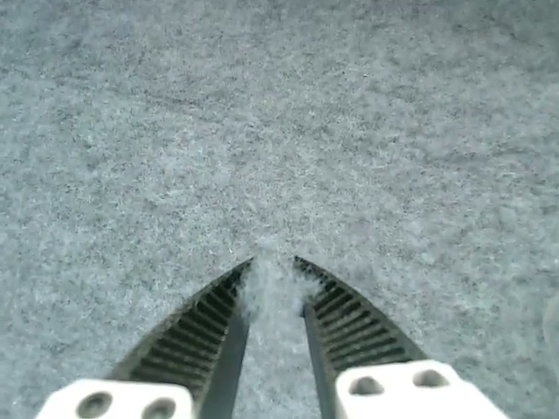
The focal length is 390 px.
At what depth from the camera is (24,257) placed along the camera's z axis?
0.191m

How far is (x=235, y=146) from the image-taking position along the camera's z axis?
0.206 metres

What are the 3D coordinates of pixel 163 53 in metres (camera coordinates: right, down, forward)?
(-0.068, -0.091, 0.233)

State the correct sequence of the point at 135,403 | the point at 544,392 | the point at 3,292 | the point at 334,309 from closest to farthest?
the point at 135,403, the point at 334,309, the point at 544,392, the point at 3,292

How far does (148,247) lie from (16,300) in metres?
0.064

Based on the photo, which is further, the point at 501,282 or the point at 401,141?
the point at 401,141

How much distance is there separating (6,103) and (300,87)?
170 millimetres

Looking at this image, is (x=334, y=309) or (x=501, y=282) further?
(x=501, y=282)

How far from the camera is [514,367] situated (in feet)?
0.517

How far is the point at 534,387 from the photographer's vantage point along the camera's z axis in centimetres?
15.4

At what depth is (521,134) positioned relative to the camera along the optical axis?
19.6 cm

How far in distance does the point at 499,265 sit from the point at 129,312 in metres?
0.164

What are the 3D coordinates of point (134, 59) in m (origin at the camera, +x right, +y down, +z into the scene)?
(-0.085, -0.087, 0.233)

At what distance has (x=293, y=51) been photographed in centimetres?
22.7

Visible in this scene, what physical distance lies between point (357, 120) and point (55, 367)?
0.183m

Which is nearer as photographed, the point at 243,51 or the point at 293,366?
the point at 293,366

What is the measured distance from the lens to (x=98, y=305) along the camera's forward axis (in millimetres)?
179

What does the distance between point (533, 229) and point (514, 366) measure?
6.1 centimetres

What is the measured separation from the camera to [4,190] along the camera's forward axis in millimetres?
205

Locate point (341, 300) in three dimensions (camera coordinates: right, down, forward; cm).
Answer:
(1.7, 2.6, 11.1)

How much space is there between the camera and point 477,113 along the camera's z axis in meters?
0.202

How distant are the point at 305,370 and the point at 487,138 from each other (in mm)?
142

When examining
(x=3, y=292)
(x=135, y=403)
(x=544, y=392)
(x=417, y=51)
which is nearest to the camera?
(x=135, y=403)
